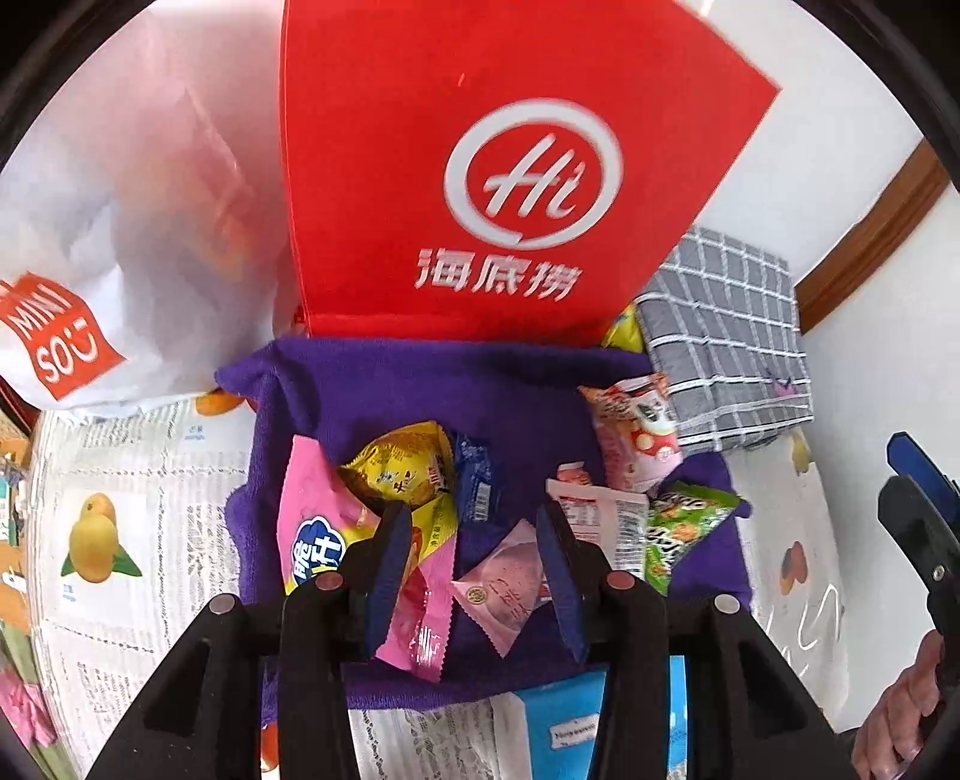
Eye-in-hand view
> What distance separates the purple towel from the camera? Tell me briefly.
Its depth is about 0.224 m.
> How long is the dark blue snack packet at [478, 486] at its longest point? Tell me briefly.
I'd put the dark blue snack packet at [478, 486] at 0.046 m.
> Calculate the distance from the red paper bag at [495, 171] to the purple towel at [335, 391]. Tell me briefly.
Just about 0.160 m.
